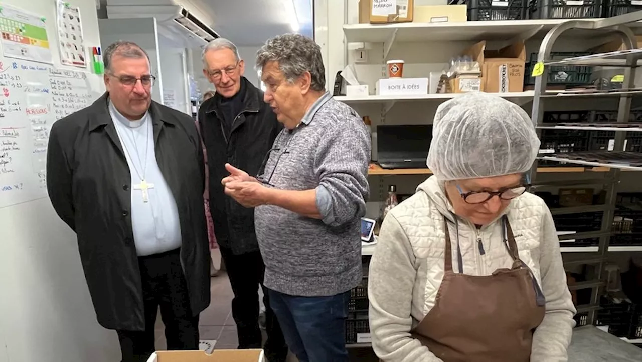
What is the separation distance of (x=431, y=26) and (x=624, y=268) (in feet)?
6.25

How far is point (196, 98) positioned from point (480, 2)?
16.5 ft

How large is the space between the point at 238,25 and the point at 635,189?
510 cm

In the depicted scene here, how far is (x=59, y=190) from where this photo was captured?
1515 mm

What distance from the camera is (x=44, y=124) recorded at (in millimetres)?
1692

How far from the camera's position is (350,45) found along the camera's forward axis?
2312 mm

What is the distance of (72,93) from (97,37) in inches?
17.5

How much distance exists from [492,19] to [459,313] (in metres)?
1.64

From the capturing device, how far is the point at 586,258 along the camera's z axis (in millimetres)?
2023

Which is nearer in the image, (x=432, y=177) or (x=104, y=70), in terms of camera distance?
(x=432, y=177)

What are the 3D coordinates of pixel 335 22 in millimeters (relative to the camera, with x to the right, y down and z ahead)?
(90, -967, 2322)

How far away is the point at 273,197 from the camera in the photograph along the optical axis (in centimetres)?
116

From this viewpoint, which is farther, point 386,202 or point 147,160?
point 386,202

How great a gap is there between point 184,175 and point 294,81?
0.68 m

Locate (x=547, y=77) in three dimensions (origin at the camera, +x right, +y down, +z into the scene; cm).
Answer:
(118, -54, 198)

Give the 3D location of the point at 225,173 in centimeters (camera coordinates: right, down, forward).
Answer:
(-47, -4, 188)

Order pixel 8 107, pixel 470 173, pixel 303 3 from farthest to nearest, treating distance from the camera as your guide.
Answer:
pixel 303 3 → pixel 8 107 → pixel 470 173

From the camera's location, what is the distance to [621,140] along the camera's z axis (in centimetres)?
184

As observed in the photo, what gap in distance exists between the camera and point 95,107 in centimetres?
153

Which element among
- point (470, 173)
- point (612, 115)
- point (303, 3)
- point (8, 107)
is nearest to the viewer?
point (470, 173)

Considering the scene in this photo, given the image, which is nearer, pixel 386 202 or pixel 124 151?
pixel 124 151

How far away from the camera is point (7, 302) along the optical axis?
58.2 inches

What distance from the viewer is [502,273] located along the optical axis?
36.1 inches
